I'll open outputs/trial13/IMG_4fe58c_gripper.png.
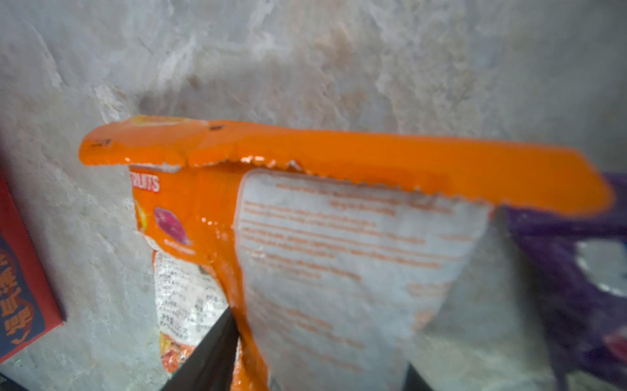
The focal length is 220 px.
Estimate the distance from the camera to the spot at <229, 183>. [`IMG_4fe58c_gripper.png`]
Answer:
6.8 cm
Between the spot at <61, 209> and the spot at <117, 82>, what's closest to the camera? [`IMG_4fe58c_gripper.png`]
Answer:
the spot at <117, 82>
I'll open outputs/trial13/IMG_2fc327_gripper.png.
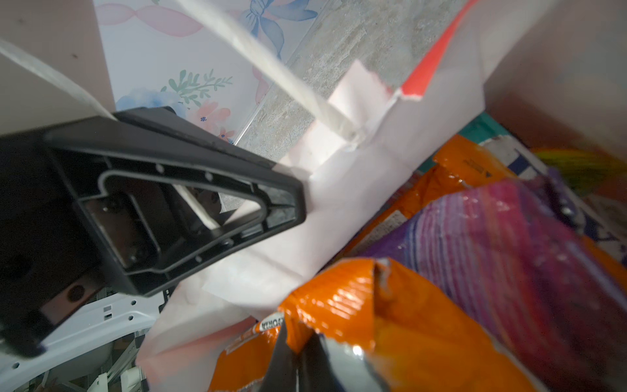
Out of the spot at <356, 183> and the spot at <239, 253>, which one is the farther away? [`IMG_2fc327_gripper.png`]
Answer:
the spot at <239, 253>
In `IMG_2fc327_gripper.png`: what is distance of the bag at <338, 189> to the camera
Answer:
7.3 cm
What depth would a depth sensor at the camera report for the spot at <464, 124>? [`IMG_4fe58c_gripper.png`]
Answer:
6.5 cm
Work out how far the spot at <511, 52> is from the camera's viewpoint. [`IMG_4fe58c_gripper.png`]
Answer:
5.7 cm
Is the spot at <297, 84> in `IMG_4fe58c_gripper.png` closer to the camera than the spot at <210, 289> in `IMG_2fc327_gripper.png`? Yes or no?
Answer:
yes
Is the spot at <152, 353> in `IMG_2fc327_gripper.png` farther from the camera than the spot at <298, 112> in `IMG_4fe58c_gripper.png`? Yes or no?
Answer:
yes
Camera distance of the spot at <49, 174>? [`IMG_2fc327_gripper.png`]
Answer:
6.9 cm
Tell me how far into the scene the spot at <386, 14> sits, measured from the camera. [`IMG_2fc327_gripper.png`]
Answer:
33.4 cm
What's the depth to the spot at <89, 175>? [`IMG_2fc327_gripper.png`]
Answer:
7.2 cm
